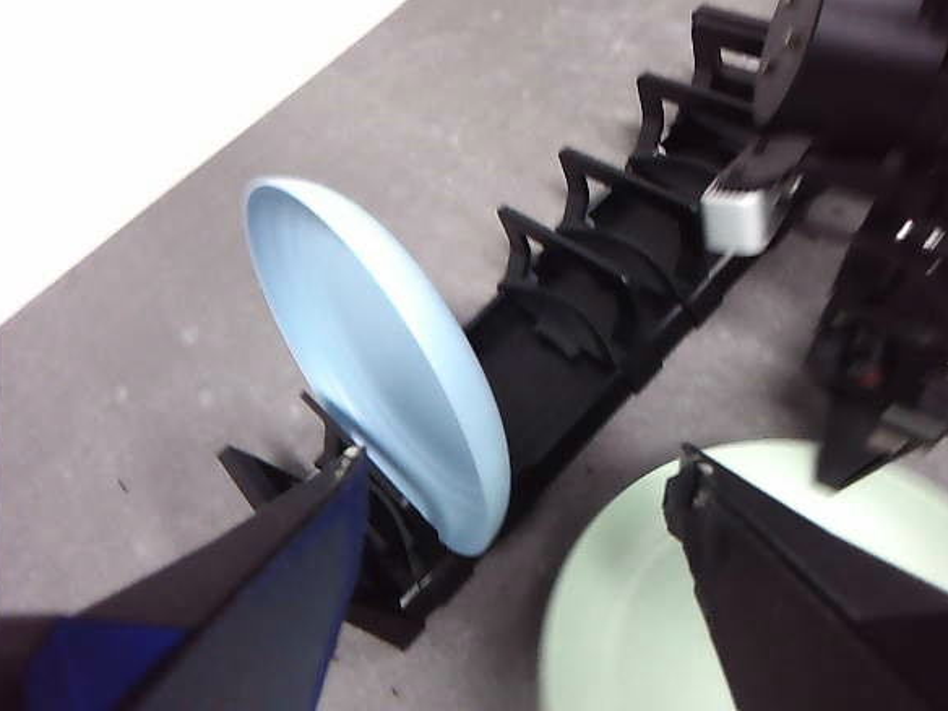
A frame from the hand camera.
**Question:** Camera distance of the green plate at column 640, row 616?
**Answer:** 321 millimeters

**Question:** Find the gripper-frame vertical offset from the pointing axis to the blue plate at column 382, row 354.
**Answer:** 84 millimeters down

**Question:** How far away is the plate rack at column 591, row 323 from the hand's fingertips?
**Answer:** 302 millimeters

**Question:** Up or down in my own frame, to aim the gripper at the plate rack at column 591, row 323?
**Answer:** down

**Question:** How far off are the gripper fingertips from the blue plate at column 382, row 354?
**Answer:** 277 millimeters

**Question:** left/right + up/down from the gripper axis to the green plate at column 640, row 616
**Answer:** 51 millimeters right, 160 millimeters down

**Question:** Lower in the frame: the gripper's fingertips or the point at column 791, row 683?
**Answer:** the point at column 791, row 683

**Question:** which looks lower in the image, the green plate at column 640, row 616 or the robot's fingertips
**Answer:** the green plate at column 640, row 616

